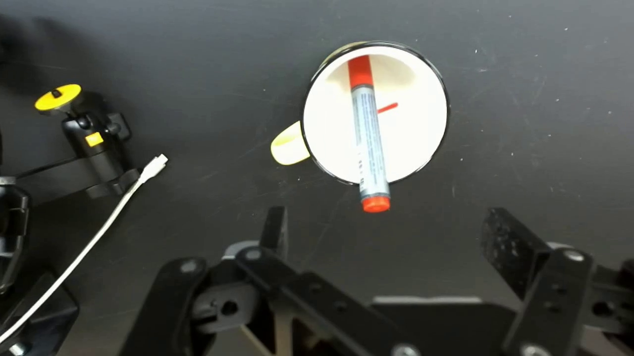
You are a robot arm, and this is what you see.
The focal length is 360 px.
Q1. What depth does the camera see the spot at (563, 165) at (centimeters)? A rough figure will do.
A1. approximately 34 cm

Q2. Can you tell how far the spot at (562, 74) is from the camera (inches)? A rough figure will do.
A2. approximately 12 in

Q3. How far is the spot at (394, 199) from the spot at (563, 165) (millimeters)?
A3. approximately 160 mm

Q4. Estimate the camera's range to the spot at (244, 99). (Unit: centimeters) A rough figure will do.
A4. approximately 32 cm

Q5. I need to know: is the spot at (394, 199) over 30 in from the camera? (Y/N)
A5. N

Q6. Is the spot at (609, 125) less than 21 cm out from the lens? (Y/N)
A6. N

